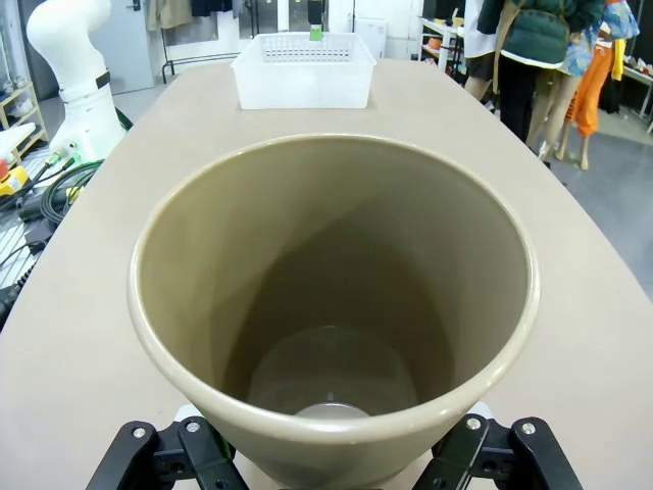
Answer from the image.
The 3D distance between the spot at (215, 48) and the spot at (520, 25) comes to 312.9 centimetres.
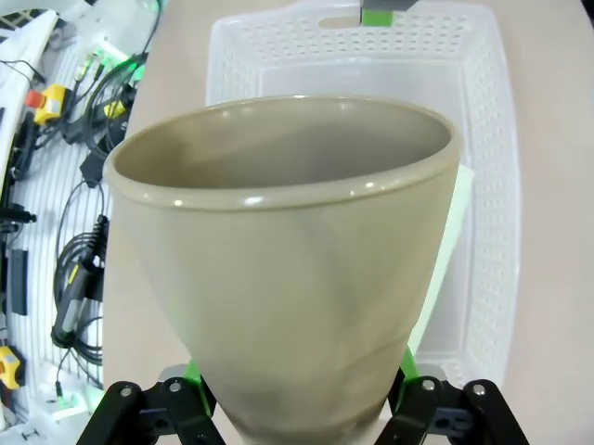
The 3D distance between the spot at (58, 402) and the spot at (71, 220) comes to 35.5 centimetres.
